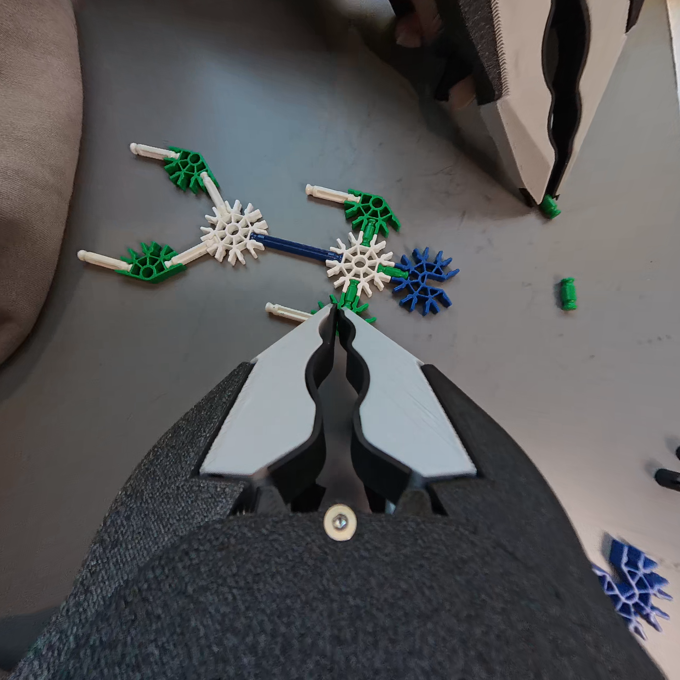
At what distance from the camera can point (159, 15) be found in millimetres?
199

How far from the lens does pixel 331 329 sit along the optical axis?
4.83 inches

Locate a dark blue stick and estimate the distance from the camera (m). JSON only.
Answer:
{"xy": [296, 247], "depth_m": 0.164}

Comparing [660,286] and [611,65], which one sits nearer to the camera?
[611,65]

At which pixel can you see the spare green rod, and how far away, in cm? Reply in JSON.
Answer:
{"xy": [567, 293], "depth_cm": 15.4}

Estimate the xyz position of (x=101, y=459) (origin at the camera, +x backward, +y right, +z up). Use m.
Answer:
(-0.151, -0.126, -0.063)

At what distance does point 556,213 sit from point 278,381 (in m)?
0.179

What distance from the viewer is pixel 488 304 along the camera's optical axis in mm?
160

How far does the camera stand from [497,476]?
64 millimetres

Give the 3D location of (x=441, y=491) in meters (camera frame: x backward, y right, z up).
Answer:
(-0.061, 0.022, -0.032)

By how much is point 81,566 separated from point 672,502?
294mm

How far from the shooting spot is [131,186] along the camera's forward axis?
0.178 meters

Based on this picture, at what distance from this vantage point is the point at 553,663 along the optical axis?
38 millimetres

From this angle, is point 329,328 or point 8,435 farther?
point 8,435

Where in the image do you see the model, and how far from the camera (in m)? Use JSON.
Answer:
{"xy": [358, 263], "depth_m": 0.164}

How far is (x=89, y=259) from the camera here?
16.4 cm

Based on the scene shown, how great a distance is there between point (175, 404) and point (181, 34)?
248 millimetres

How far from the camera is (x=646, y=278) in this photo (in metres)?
0.159

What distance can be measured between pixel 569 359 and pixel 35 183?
29.3 cm

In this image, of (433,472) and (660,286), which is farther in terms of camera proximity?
(660,286)
